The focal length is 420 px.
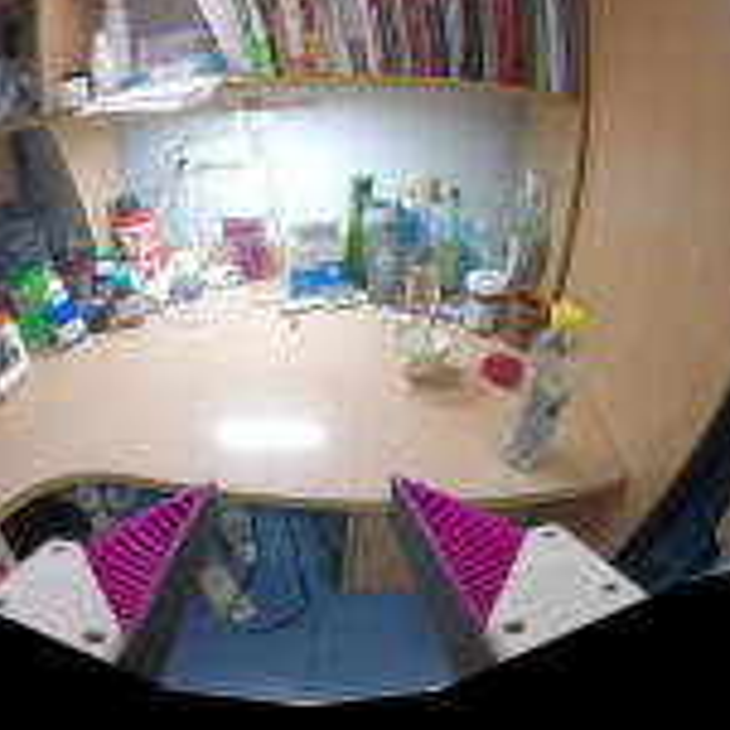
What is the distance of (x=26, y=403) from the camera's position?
1.896 feet

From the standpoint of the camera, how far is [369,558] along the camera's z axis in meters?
0.98

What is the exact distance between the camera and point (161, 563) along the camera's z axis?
9.1cm

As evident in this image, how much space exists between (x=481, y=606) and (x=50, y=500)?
1.37m

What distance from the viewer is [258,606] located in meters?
1.07

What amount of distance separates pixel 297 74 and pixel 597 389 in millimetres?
745

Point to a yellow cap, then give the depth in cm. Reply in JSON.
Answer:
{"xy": [568, 316], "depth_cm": 44.3}

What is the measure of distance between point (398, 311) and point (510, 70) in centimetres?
54.6

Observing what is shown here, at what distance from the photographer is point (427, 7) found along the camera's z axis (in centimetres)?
49.8

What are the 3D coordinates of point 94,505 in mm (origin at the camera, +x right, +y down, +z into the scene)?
(-775, 441, 1011)

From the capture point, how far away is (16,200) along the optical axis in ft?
2.42

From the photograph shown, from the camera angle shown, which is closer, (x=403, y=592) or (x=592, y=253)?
(x=592, y=253)

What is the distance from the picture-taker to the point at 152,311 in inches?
33.71

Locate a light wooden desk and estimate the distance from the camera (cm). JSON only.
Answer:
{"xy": [224, 398], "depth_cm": 65.2}

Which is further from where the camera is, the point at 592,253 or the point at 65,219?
the point at 65,219

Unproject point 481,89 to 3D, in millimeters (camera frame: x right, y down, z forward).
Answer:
(211, -447, 576)

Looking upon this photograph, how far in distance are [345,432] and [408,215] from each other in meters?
0.47

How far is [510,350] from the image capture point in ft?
2.63

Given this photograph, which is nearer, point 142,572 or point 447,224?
point 142,572
